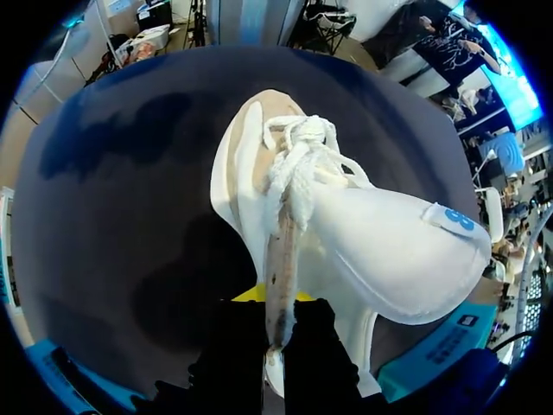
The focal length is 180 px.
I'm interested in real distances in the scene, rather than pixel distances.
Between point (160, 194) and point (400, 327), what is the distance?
0.415 m

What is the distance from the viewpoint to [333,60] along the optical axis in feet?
0.946

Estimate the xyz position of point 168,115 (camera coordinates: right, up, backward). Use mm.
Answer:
(-152, 138, -203)

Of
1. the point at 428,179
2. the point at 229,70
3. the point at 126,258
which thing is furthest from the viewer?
the point at 428,179

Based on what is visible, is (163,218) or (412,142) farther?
(412,142)

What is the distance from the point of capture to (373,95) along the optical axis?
0.939 ft

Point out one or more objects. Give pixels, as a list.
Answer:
- blue label (448, 219)
- shoe (346, 233)
- knotted laces (299, 151)

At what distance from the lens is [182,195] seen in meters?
0.191

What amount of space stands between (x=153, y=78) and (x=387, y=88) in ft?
1.676

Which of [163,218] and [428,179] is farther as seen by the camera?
[428,179]

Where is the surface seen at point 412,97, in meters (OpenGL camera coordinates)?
(0.399, 0.332, -0.336)

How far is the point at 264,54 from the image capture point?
0.835ft

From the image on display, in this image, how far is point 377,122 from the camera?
26.9 centimetres

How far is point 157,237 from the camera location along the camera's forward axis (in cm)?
17.7

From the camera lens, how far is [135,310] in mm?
153

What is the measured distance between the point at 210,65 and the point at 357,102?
275 millimetres

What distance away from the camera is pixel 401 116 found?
29.5cm

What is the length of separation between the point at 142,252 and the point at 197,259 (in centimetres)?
7.3
